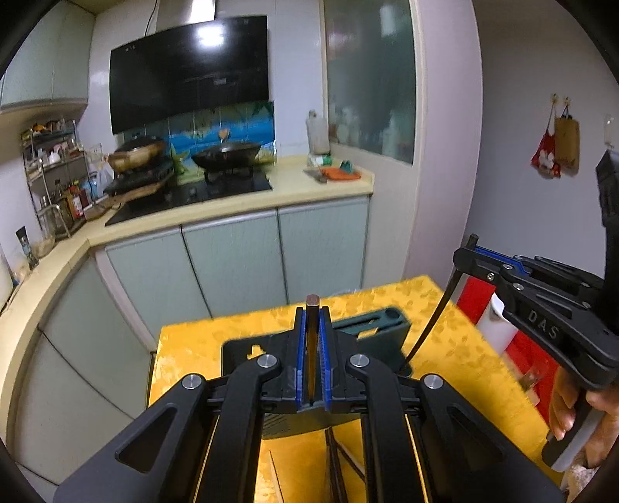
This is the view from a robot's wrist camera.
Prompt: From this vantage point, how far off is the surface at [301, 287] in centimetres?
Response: 109.1 centimetres

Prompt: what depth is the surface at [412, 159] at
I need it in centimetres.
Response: 66.0 centimetres

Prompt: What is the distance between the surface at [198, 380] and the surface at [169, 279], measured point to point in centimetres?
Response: 96.3 centimetres

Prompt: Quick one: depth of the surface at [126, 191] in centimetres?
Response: 74.0 centimetres

